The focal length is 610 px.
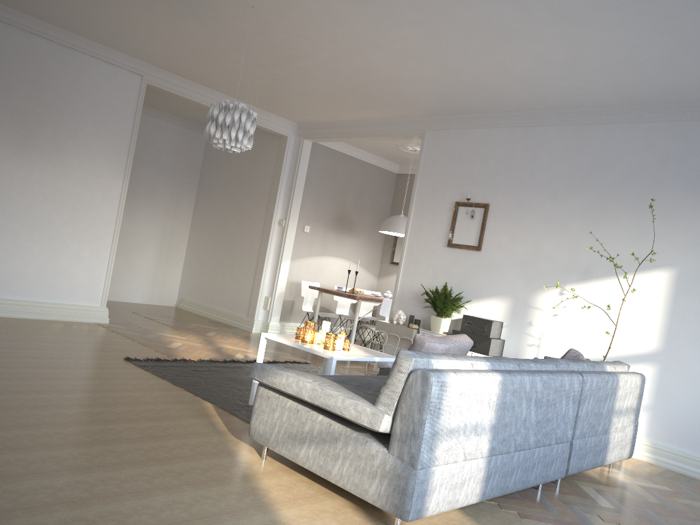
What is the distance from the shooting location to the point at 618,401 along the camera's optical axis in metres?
3.89

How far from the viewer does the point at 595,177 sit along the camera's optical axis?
5213mm

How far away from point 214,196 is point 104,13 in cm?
401

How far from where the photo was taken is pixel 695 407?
14.7 ft

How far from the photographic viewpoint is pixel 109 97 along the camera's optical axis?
623 centimetres

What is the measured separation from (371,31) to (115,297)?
19.1ft

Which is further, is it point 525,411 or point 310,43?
point 310,43

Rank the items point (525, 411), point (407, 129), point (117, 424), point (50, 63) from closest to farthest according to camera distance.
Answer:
point (525, 411) → point (117, 424) → point (50, 63) → point (407, 129)

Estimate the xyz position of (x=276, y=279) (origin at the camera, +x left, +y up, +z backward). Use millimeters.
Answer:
(964, -94, -7949)

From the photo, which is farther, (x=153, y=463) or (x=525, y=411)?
(x=525, y=411)

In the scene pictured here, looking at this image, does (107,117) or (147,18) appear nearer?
(147,18)

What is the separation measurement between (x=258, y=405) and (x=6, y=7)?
4.60 metres

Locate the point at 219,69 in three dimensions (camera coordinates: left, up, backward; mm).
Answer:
(1320, 2044, -6112)

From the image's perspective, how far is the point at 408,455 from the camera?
2.42 metres

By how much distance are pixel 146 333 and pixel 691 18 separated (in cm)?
537

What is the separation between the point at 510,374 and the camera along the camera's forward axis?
2.86 m

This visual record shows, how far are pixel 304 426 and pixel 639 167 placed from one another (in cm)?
371

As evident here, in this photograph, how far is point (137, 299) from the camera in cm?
886

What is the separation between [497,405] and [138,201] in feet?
23.5

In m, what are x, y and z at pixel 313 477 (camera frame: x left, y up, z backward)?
(0.18, -1.01, -2.97)

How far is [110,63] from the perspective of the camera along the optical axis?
20.3ft

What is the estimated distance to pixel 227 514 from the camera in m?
2.38

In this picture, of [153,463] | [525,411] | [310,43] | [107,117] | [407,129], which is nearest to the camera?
[153,463]
